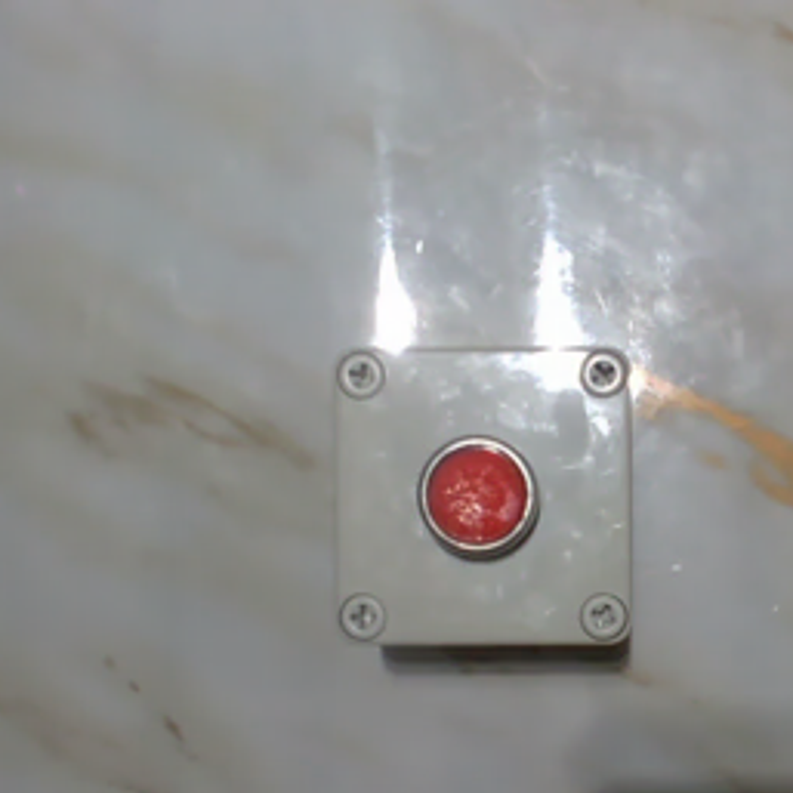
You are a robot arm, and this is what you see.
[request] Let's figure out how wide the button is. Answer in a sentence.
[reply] Side to side, the width of the button is about 2.8 cm.
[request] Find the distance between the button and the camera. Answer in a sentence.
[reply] In this image, the depth of the button is roughly 33.6 cm.
